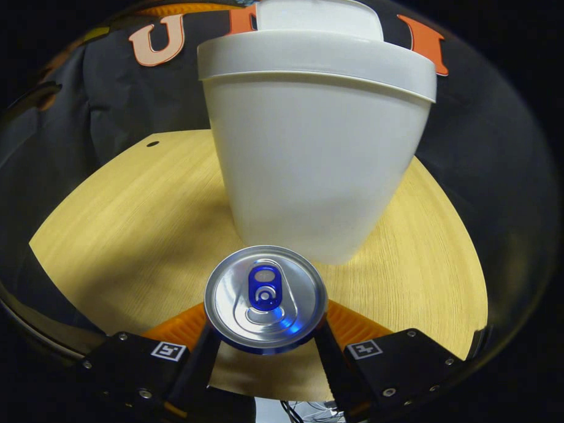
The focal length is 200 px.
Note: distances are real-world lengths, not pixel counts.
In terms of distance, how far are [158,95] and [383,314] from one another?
0.90m

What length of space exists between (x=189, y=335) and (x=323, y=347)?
0.254 ft

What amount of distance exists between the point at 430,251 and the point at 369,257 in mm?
130

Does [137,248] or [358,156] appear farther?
[137,248]

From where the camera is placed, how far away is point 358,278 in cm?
22.8

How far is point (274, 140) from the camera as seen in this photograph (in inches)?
5.25

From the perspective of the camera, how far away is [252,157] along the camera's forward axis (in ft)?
0.49

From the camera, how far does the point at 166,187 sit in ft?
1.18

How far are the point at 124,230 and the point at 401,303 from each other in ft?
1.49

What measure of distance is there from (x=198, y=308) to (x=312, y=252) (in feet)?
0.48

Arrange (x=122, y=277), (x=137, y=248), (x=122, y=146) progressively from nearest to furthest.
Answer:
(x=122, y=277), (x=137, y=248), (x=122, y=146)

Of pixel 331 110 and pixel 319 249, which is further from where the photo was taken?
pixel 319 249

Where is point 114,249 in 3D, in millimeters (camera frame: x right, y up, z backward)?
(-278, -71, -234)

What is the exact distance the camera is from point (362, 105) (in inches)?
3.98

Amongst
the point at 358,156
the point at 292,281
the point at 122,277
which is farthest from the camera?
the point at 122,277

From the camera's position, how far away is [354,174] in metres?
0.14

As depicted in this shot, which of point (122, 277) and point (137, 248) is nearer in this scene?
point (122, 277)

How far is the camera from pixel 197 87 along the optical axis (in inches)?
18.49

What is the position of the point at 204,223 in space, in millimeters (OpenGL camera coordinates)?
(-120, -21, -288)

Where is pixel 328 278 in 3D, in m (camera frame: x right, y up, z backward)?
(0.059, -0.093, -0.226)

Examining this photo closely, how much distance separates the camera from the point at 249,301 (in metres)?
0.10

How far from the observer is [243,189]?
18.0 cm

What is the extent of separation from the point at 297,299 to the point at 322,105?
13.3 centimetres
